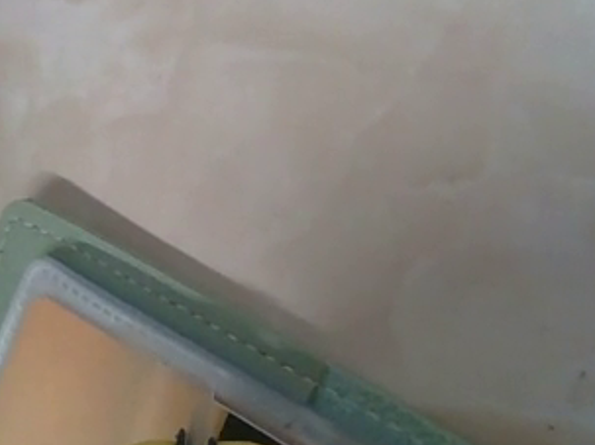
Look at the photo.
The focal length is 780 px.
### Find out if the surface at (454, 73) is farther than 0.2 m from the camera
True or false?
False

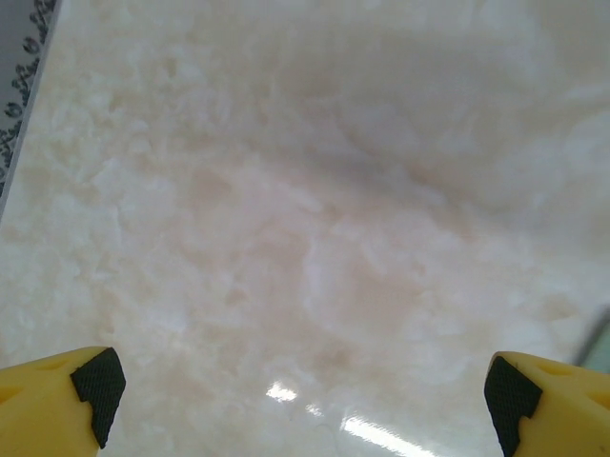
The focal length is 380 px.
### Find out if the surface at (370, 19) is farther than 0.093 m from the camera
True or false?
True

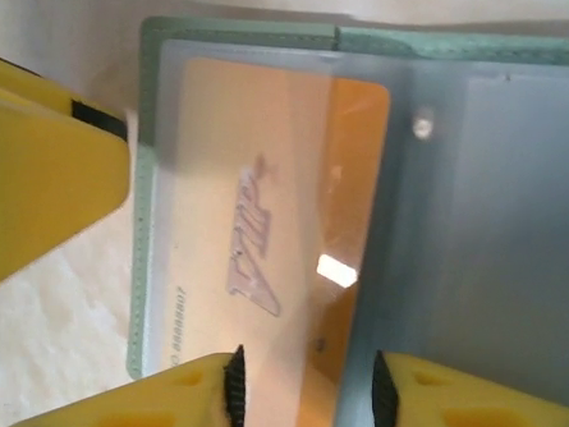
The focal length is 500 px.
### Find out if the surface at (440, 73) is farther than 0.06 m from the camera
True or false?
True

